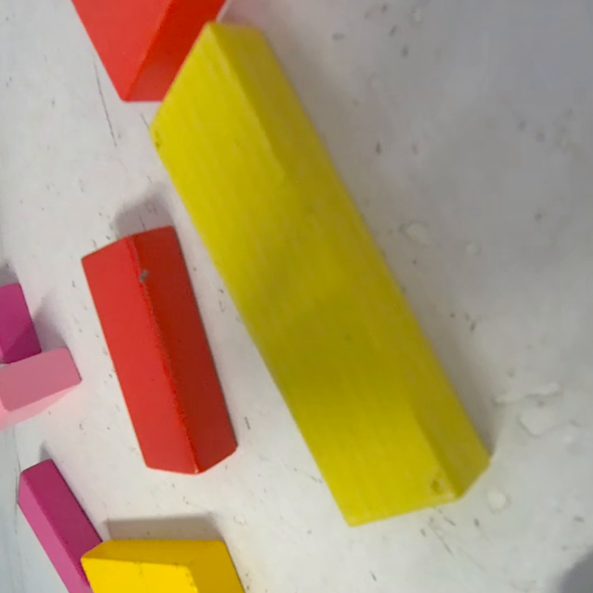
(1) What depth does the camera see the long yellow block @ column 379, row 414 at? In cm, please. Answer in a sentence.
Solution: The image puts the long yellow block @ column 379, row 414 at a depth of 9.7 cm.
(2) Any idea how wide the long yellow block @ column 379, row 414 is? In cm, please. Answer in a sentence.
Solution: The long yellow block @ column 379, row 414 is approximately 3.0 cm in width.
(3) Give me a length estimate for the long yellow block @ column 379, row 414. In cm, please. Answer in a sentence.
Solution: Along its longest axis, the long yellow block @ column 379, row 414 measures 8.8 cm.
